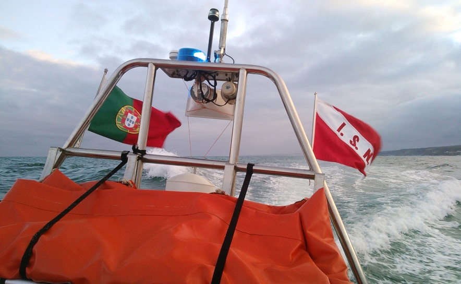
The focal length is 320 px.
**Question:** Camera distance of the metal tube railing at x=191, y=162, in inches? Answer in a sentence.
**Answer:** From the viewpoint of this photo, the metal tube railing at x=191, y=162 is 67.5 inches away.

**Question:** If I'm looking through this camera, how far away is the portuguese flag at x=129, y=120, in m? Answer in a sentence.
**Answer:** The distance between the lens and the portuguese flag at x=129, y=120 is 2.450 metres.

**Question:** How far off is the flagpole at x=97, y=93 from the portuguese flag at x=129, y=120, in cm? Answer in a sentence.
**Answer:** The actual distance between the portuguese flag at x=129, y=120 and the flagpole at x=97, y=93 is close to 39.8 centimetres.

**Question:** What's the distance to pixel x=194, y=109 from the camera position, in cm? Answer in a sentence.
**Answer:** In camera coordinates, pixel x=194, y=109 has a depth of 228.2 centimetres.

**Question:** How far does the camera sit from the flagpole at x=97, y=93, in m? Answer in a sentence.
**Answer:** The camera is separated from the flagpole at x=97, y=93 by 2.097 metres.

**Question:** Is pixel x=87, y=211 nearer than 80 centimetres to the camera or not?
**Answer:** no

